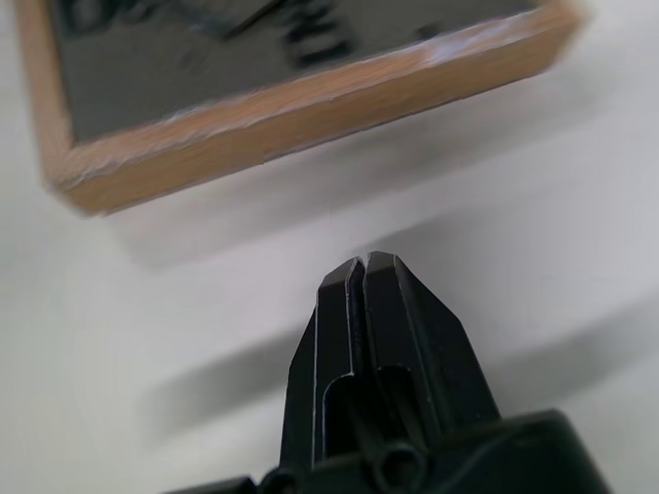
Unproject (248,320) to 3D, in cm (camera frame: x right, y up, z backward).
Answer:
(-2.1, -2.0, -11.1)

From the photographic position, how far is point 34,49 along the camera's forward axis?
11.1 cm

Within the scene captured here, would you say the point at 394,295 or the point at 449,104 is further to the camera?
the point at 449,104

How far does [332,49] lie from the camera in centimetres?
11.4

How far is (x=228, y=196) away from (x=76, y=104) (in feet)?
0.150

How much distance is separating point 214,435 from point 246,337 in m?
0.026

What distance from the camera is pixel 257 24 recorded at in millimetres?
117

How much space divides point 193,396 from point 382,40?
0.111 meters

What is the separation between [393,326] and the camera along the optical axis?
0.069 m

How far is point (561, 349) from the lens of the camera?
0.109 meters

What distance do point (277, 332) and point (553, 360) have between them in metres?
0.075

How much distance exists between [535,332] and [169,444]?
0.100m

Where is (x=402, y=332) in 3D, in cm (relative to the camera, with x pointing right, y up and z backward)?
(1.3, -1.4, -6.8)

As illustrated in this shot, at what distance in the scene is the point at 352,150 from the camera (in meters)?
0.129

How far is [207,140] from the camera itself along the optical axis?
0.106 metres

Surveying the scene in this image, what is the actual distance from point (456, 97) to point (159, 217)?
0.334ft

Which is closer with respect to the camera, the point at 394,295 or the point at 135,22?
the point at 394,295

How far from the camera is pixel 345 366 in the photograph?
0.066 metres

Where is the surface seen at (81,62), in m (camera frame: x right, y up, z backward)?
(-0.067, 0.051, -0.111)

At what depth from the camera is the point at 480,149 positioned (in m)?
0.130

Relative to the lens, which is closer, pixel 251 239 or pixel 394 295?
pixel 394 295
